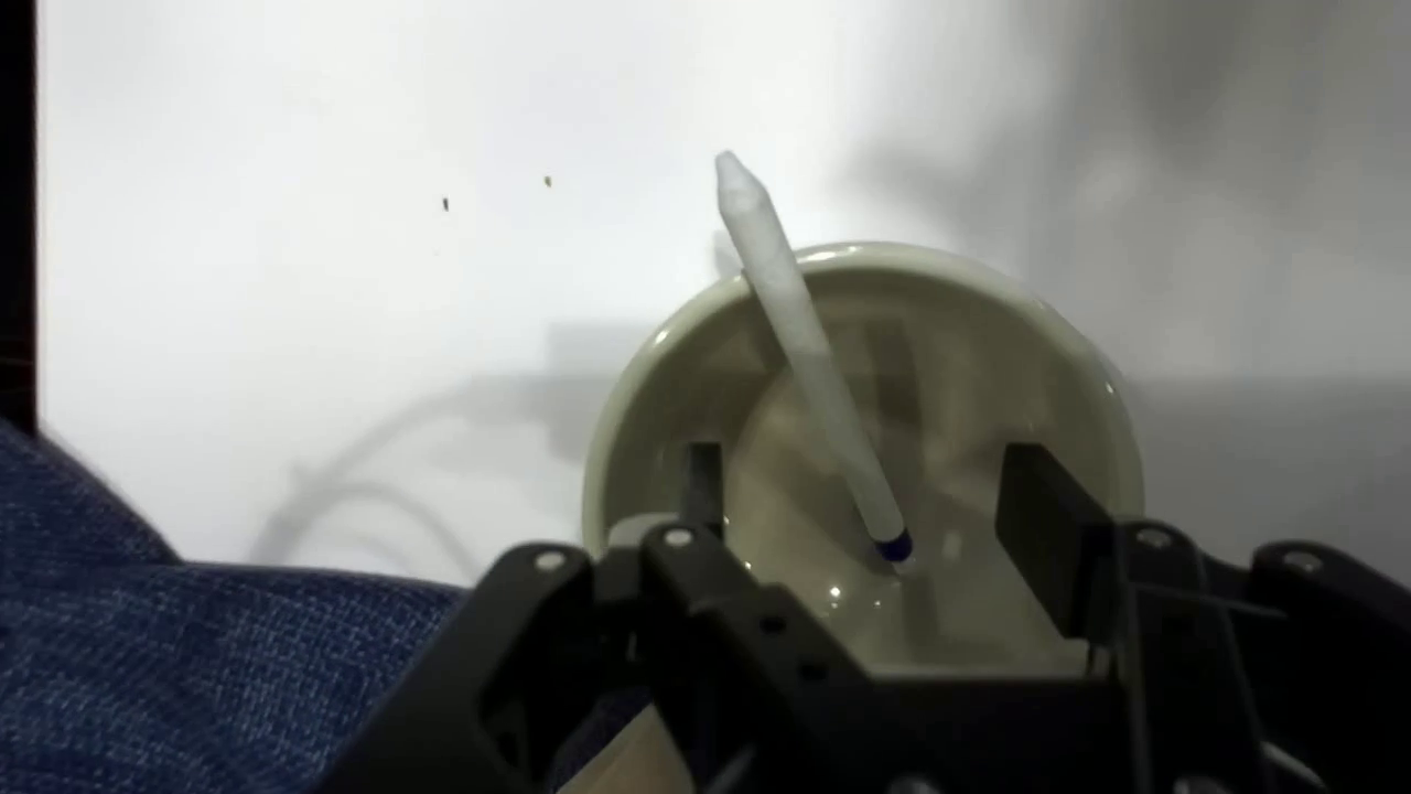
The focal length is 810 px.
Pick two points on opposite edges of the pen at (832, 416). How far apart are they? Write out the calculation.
True size ≈ 13.5 cm
Edge pixels: (722, 153), (897, 569)
Size in pixels = sqrt((897 - 722)^2 + (569 - 153)^2) = 451 px
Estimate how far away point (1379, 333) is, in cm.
23.1
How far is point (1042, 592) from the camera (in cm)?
14.5
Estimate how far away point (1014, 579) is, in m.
0.230
